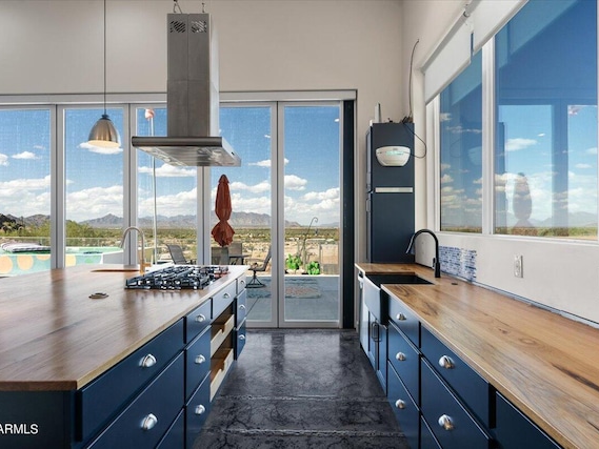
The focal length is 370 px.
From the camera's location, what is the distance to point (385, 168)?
3.65m

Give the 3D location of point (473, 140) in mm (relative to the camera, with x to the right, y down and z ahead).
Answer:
(1305, -633, 2750)

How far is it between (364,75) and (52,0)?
3.77m

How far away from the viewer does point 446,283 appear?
2493 mm

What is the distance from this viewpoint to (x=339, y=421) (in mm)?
2321

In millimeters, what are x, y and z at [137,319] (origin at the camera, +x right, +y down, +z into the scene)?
(-643, 376, 1451)

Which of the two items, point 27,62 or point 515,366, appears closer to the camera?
point 515,366

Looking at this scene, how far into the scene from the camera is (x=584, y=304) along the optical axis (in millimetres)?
1449

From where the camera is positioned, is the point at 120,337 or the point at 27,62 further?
the point at 27,62

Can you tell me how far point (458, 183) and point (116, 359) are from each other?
2854mm

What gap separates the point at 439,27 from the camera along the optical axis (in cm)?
305

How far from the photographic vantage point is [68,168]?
4485mm

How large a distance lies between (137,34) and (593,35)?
440 centimetres

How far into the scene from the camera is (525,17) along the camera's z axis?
2.07m

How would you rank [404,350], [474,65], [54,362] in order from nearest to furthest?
[54,362] → [404,350] → [474,65]

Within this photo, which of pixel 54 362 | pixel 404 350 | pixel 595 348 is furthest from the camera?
pixel 404 350

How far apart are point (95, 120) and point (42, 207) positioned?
49.7 inches

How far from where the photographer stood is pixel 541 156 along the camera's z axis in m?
1.93

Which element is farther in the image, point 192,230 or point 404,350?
point 192,230

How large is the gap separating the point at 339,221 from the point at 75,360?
3556 millimetres

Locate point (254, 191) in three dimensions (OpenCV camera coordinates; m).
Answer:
(-0.54, -0.39, 4.40)

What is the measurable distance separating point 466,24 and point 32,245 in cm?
519

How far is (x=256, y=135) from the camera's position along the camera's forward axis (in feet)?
14.4
